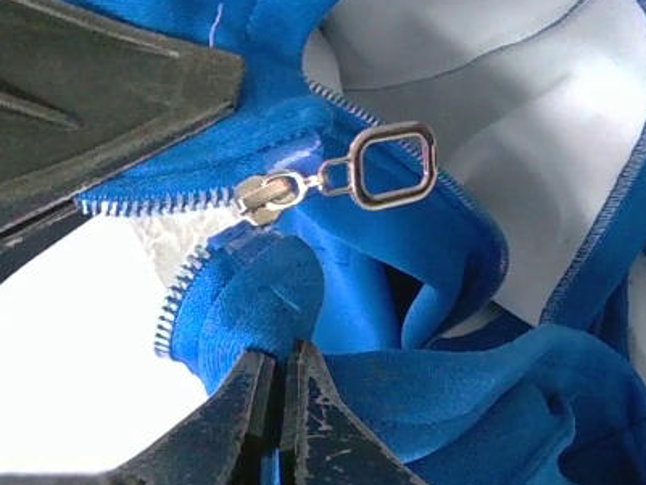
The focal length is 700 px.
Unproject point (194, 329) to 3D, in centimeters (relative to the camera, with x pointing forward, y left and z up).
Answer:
(13.9, 2.6, -1.7)

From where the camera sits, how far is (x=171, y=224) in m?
0.824

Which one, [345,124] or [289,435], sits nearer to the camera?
[289,435]

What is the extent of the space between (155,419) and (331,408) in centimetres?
73.4

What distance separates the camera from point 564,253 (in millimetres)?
332

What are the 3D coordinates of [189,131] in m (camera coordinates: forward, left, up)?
(0.148, 0.028, 0.024)

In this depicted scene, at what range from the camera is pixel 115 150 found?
0.143 metres

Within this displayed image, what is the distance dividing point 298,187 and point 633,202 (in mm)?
221

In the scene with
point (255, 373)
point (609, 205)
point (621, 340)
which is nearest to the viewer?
point (255, 373)

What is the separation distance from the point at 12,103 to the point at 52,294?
2.465 ft

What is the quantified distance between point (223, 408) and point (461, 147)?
0.284m

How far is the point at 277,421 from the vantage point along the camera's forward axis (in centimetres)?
9.6

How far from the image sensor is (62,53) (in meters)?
0.149

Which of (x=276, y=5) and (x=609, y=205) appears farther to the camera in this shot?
(x=609, y=205)

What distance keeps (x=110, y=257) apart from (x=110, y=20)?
30.95 inches

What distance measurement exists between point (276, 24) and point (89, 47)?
4.3 cm

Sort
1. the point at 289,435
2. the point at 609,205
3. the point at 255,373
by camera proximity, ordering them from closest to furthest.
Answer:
the point at 289,435 → the point at 255,373 → the point at 609,205

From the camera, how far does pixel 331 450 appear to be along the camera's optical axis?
0.080m

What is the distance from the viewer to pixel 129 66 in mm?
149

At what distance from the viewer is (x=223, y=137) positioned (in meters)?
0.149

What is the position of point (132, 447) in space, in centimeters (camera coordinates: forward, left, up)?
(75.2, 20.7, -22.3)

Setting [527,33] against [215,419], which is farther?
[527,33]

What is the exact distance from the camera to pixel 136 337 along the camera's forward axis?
83.7cm
